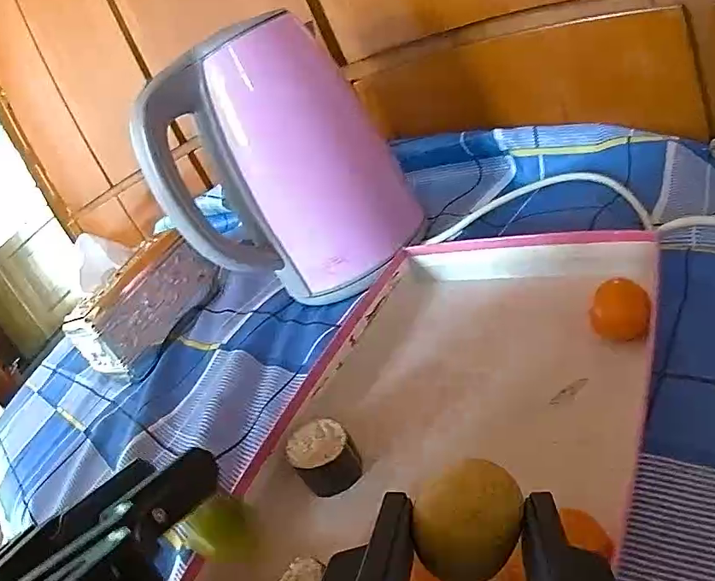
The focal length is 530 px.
Input: How far does the camera sit from point (413,157)?
Output: 571 millimeters
Input: How far from the camera would you say point (574,248) is?
Output: 313 millimeters
Input: Who's closer to the camera, point (657,10) or point (47,252)?
Output: Point (657,10)
Input: Need depth of point (708,91) from the camera.
Output: 361 millimeters
Input: Is point (32,254) nearer than 1800 millimeters to the camera or not? Answer yes or no.
Output: No
Input: depth from camera for point (239,284)
Output: 602 millimeters
Input: Work out how far point (708,91) is from point (657,10).
Output: 86 millimeters
Input: Distance between point (239,284) and point (574,248) please
Output: 399 millimeters
